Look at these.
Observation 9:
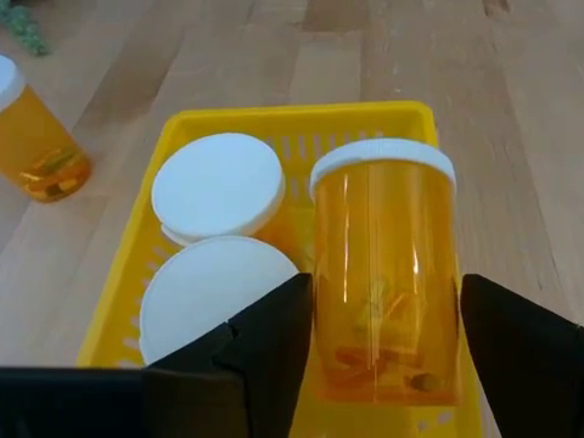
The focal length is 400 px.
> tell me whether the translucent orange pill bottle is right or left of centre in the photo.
right
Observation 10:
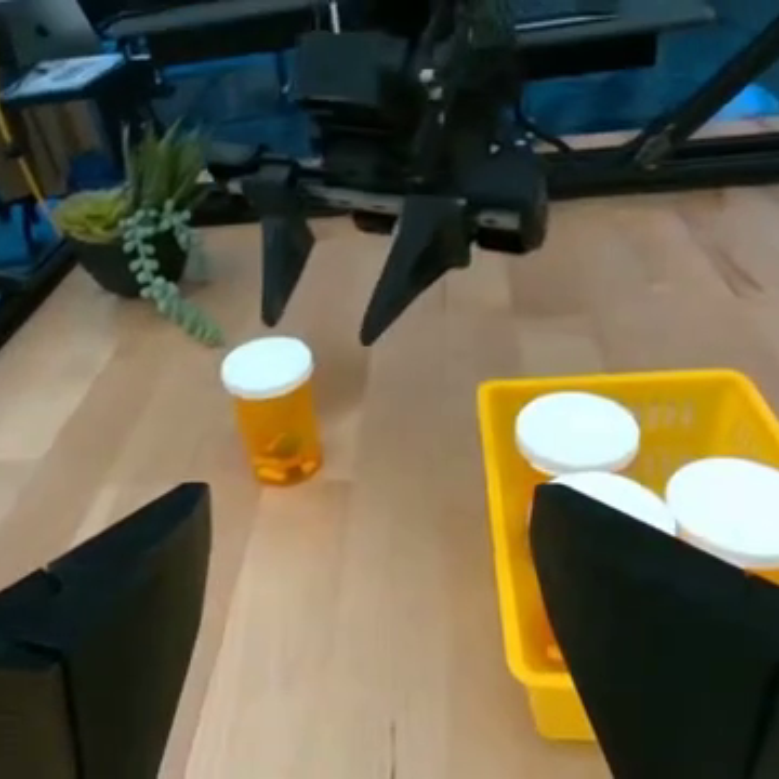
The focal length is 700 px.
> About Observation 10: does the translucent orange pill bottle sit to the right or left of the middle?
left
